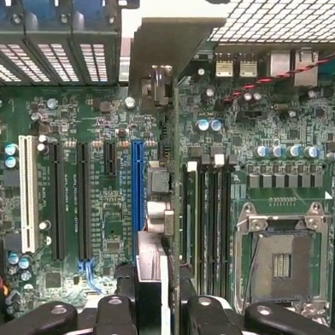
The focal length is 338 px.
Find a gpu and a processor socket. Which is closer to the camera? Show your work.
Gpu: at (151, 285), depth ≈ 11.9 cm
Processor socket: at (281, 263), depth ≈ 27.0 cm
Depths: 11.9 < 27.0
Answer: gpu
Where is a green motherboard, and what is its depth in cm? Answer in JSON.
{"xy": [92, 139], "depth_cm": 25.7}
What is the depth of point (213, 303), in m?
0.109
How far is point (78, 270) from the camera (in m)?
0.258
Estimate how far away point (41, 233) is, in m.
0.259
